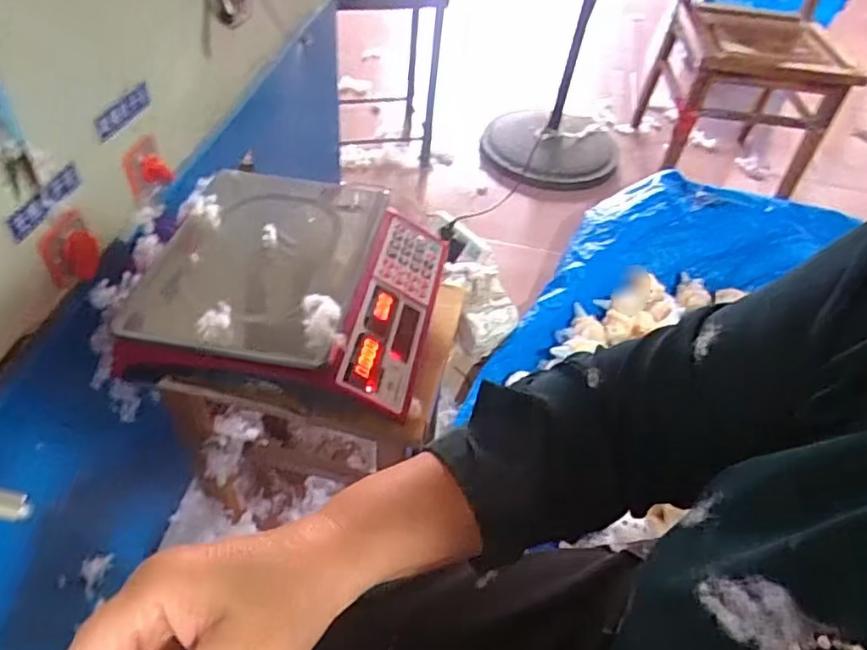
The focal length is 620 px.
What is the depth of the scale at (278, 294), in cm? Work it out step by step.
Opposite edges: (112, 317), (419, 364)
Physical size ≈ 36.6 cm
Apparent size = √((419 - 112)² + (364 - 317)²) = 311 px
Depth = focal length × physical size / apparent size = 620 × 36.6 / 311 = 73.0 cm
